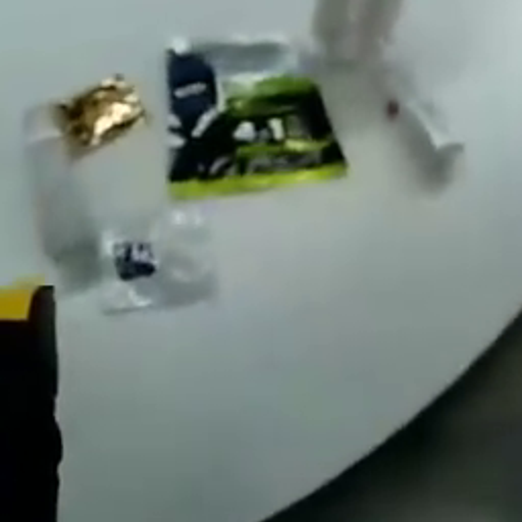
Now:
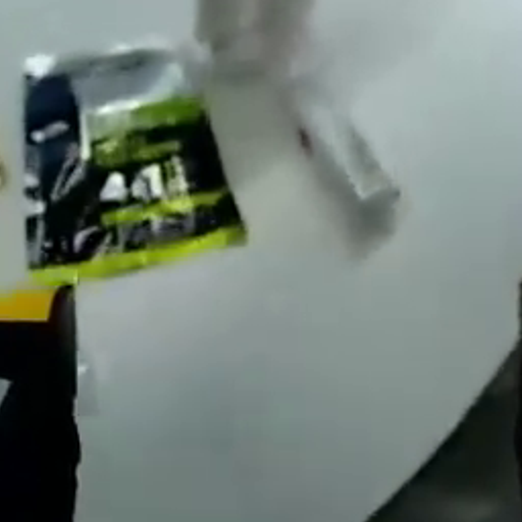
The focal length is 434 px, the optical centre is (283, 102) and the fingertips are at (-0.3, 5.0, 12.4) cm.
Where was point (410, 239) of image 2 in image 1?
[474, 185]
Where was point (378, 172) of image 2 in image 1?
[448, 132]
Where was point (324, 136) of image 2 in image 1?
[409, 105]
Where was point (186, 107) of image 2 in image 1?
[301, 82]
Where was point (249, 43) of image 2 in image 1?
[351, 42]
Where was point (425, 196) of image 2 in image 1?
[485, 158]
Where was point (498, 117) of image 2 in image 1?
out of view
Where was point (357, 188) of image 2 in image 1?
[434, 140]
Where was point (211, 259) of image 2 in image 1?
[318, 187]
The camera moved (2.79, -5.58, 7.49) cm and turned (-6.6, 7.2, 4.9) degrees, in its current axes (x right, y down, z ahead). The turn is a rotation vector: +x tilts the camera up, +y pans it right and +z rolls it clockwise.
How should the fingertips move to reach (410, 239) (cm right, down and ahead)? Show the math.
In image 1: (474, 185)
Lens distortion: significant, but it mostly cancels in the depth
Without the rotation = (474, 185) rotated by (6.6, -7.2, -4.9) degrees = (414, 118)
Shift in y = 118 - 239 = -121 px
Pixels from centre = 118 - 102 = 16 px
Depth = (focal length * move down - pixels from centre * move ahead) / shift = (434 * (-5.58) - 16 * 7.49) / (-121) = (-2421.72 - 119.84) / (-121) = -2541.56 / (-121) = 21.0 cm
Right of the camera: about 6.6 cm
Down from the camera: about 7.1 cm
Offset = (right, down, depth) - fingertips = (6.6, 7.1, 21.0) - (-0.3, 5.0, 12.4) = (6.9, 2.1, 8.6) cm
If I closed now, would that point be between the fingertips? no
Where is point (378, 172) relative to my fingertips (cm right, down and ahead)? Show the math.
In image 1: (448, 132)
Lens distortion: small
Without the rotation = (448, 132) rotated by (6.6, -7.2, -4.9) degrees = (388, 70)
Shift in y = 70 - 172 = -102 px
Pixels from centre = 70 - 102 = -32 px
Depth = (focal length * move down - pixels from centre * move ahead) / shift = (434 * (-5.58) - (-32) * 7.49) / (-102) = (-2421.72 - (-239.68)) / (-102) = -2182.04 / (-102) = 21.4 cm
Right of the camera = (x - centre x) * depth / focal length = (378 - 283) * 21.4 / 434 = 4.7 cm
Down from the camera = (y - centre y) * depth / focal length = (172 - 102) * 21.4 / 434 = 3.5 cm
Offset = (right, down, depth) - fingertips = (4.7, 3.5, 21.4) - (-0.3, 5.0, 12.4) = (5.0, -1.5, 9.0) cm
If I closed now, would that point be between the fingertips? no
